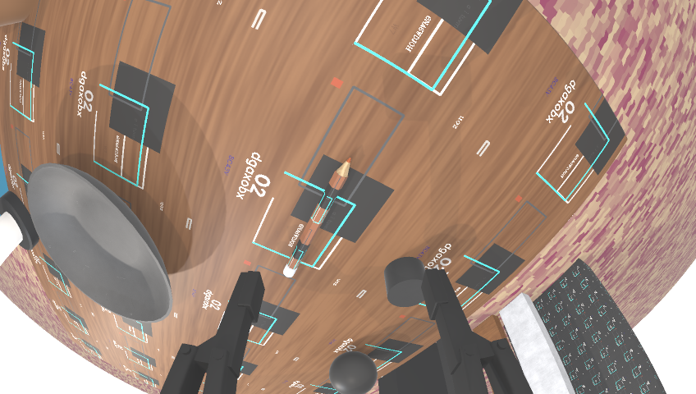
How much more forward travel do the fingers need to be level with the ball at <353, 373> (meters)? I'd say 0.035 meters.
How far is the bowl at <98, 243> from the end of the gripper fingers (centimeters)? Something like 27.2 centimeters.
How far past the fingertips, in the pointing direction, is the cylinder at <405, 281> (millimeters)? Approximately 45 millimeters.
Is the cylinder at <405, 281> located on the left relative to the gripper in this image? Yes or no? No
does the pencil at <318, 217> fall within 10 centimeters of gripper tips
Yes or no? Yes
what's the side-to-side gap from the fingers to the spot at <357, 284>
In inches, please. Close to 0.5 inches to the right.
